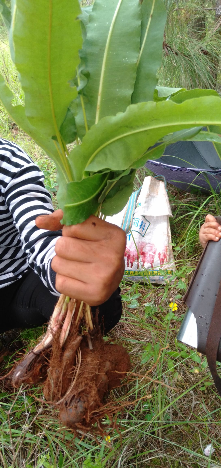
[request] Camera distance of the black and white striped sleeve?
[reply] 24.4 in
